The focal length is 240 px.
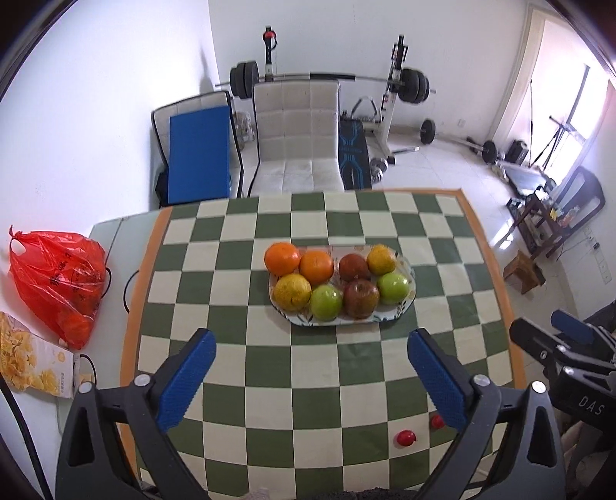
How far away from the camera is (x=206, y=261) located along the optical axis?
0.467 m

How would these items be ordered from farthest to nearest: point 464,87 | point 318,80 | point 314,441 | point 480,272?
point 464,87, point 318,80, point 480,272, point 314,441

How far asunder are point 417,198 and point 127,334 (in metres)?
0.775

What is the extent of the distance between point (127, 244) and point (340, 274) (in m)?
0.554

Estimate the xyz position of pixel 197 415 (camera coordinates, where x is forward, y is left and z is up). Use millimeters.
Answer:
(312, 196, -268)

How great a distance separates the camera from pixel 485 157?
6.433ft

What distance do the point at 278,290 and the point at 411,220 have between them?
363mm

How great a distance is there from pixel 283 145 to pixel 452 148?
6.874 feet

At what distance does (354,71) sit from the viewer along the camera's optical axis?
1.508m

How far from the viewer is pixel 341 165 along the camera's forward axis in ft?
4.967

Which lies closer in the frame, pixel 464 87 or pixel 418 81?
pixel 418 81

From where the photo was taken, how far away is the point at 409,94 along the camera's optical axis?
136.6 cm

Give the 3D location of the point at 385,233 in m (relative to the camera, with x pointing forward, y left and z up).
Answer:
(0.507, -0.168, 0.063)

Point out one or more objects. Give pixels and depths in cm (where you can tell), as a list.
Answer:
- cereal box [31, 356]
- oval plate [411, 272]: 42.7 cm
- red plastic bag [58, 281]
- white chair [297, 135]: 101.3 cm

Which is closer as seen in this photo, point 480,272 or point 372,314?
point 372,314

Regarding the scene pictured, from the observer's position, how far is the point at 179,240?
1.625ft

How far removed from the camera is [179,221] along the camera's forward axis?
525 millimetres

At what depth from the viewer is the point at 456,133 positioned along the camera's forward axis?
2.020 m
